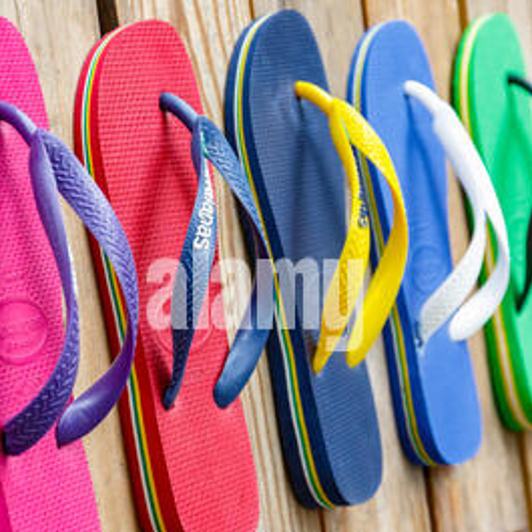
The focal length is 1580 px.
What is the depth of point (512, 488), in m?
1.01
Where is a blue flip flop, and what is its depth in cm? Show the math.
Position in the image: (302, 243)
Opposite edges: (270, 15), (338, 504)
Apparent size = √((338 − 270)² + (504 − 15)²) = 494 px
Real size ≈ 26.8 cm
Depth = focal length × real size ÷ apparent size = 1580 × 26.8 ÷ 494 = 85.7 cm
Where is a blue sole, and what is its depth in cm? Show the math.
Position in the image: (430, 261)
Opposite edges: (386, 25), (442, 462)
Apparent size = √((442 − 386)² + (462 − 25)²) = 441 px
Real size ≈ 26.0 cm
Depth = focal length × real size ÷ apparent size = 1580 × 26.0 ÷ 441 = 93.2 cm
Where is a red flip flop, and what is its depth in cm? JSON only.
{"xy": [155, 225], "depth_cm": 79.4}
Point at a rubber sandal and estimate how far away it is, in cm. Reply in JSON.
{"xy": [9, 308], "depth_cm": 73.8}
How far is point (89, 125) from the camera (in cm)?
78.1
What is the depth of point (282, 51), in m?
0.86
